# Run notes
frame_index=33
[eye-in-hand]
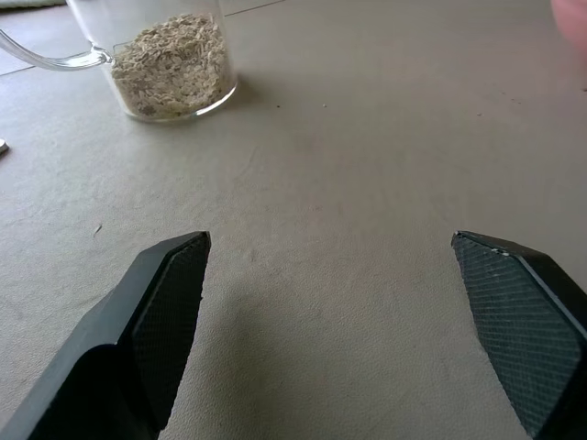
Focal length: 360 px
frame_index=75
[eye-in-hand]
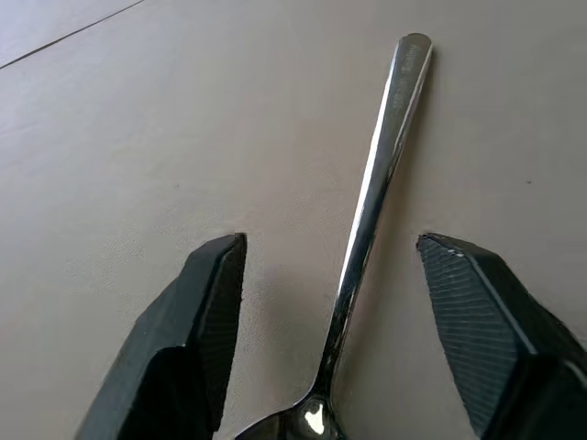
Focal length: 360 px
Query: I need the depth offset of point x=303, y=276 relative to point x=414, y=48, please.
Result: -2.5 cm
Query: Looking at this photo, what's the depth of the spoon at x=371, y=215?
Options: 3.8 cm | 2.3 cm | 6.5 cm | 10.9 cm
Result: 10.9 cm
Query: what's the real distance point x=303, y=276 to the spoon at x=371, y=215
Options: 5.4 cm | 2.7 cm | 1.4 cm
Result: 2.7 cm
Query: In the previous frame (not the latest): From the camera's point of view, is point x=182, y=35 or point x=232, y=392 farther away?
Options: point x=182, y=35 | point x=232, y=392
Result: point x=182, y=35
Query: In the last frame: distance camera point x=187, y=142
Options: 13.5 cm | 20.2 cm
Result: 13.5 cm
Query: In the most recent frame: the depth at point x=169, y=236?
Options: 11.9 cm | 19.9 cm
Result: 11.9 cm
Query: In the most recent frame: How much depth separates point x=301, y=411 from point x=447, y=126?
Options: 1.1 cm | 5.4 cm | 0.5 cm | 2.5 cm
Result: 2.5 cm
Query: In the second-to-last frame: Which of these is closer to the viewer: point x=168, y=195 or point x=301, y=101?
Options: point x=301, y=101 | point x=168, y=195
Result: point x=168, y=195
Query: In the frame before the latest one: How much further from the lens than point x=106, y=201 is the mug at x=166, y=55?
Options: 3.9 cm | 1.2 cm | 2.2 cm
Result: 2.2 cm
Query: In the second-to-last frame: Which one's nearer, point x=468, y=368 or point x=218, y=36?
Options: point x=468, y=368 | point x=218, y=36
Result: point x=468, y=368
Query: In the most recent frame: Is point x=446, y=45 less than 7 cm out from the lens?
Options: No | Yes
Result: No
